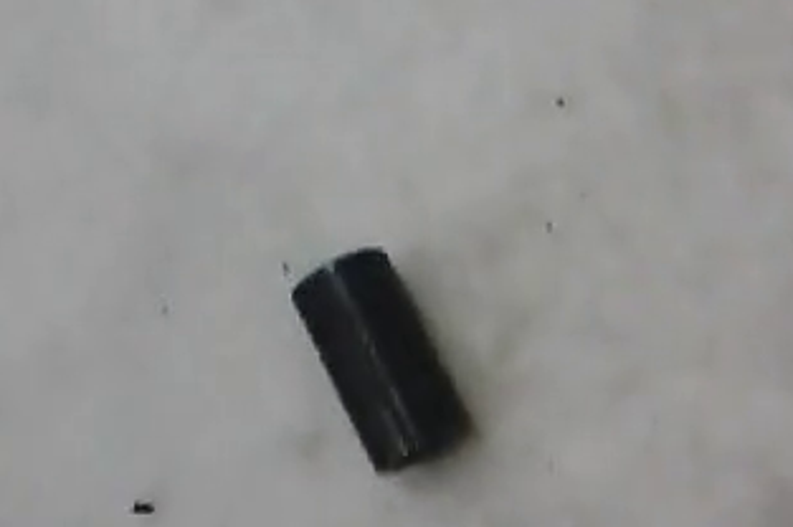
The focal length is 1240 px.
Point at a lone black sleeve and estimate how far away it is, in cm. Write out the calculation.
Pixel: (378, 361)
Edges: (332, 261), (432, 460)
Size in the image = √((432 − 332)² + (460 − 261)²) = 223 px
Physical size ≈ 4.0 cm
Depth = focal length × physical size / size in the image = 1240 × 4.0 / 223 = 22.2 cm
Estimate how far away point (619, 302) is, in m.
0.22
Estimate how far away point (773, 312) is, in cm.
21.5
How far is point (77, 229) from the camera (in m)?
0.26
